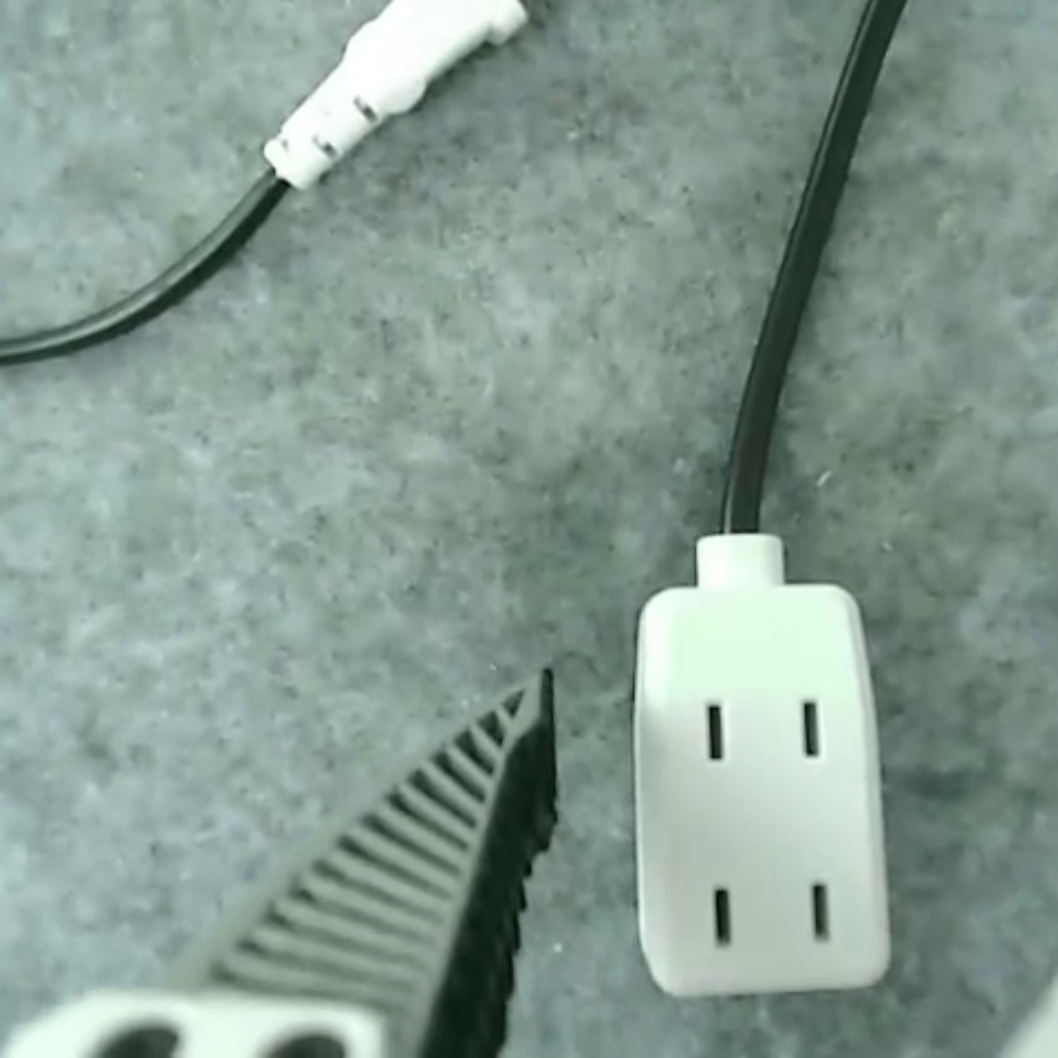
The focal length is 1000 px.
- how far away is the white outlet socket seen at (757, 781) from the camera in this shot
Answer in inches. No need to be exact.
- 4 inches
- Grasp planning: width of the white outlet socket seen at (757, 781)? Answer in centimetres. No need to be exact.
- 3 centimetres
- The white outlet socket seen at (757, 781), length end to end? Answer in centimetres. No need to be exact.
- 5 centimetres
